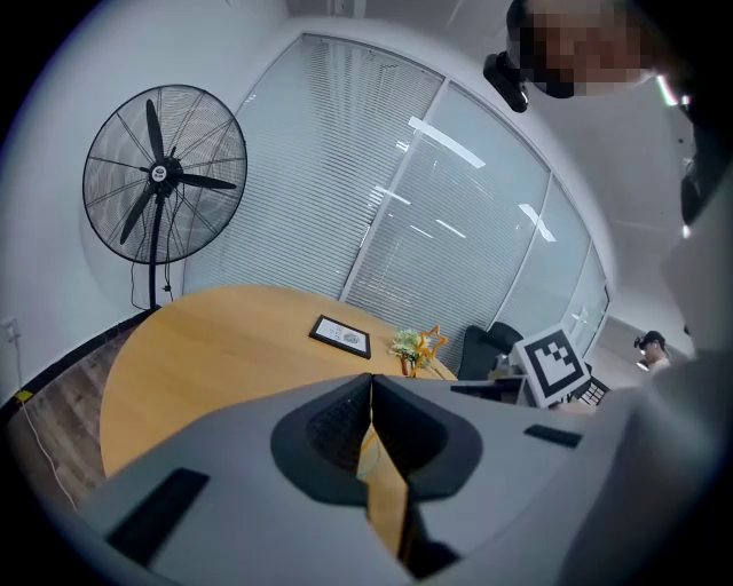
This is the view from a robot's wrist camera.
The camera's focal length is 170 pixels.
| far object the point at x=225, y=174 vs the point at x=515, y=300 | the point at x=515, y=300 |
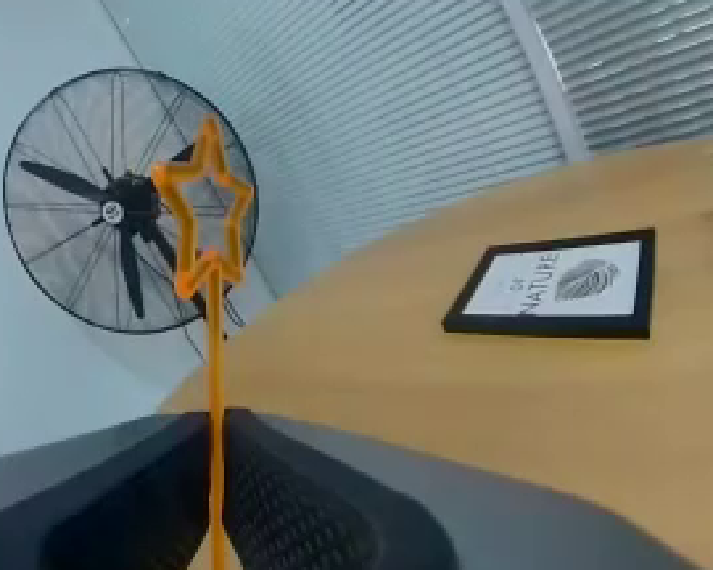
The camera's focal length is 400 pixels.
| far object the point at x=122, y=167 vs the point at x=186, y=333 | the point at x=186, y=333 |
